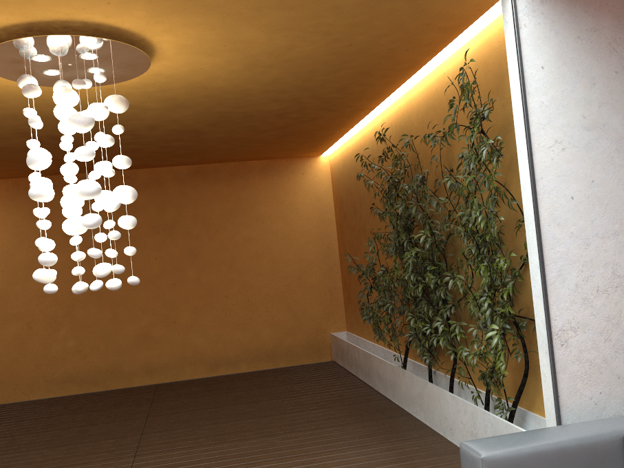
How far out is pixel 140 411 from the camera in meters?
6.76

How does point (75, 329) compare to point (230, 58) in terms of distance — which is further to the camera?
point (75, 329)

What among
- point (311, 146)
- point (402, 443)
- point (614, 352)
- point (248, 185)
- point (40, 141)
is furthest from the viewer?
point (248, 185)

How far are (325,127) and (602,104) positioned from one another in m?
3.87

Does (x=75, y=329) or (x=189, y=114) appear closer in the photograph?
(x=189, y=114)

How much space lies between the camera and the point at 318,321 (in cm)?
887

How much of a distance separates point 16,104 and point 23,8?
1869 mm

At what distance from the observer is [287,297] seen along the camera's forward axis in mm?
8804

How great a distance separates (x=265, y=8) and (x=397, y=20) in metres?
0.92

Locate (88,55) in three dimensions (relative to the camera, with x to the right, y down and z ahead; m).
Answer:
(-1.39, -1.11, 3.77)

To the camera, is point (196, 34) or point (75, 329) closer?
point (196, 34)

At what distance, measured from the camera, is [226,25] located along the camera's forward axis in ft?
12.1

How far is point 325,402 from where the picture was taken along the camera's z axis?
6.38 metres

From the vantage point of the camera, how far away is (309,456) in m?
4.73

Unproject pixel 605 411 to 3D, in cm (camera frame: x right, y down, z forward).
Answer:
(160, 97, 336)

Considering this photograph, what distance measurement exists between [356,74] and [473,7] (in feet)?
4.41

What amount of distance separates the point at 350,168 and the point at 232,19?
4449 mm

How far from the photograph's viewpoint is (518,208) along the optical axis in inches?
157

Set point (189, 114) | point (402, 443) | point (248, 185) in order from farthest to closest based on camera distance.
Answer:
point (248, 185), point (189, 114), point (402, 443)

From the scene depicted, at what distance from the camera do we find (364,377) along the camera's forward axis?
7.22 m

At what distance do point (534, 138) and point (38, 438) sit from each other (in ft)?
17.9

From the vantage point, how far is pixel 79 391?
26.9 feet

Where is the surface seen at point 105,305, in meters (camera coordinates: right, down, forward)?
(-2.84, 0.99, 8.32)
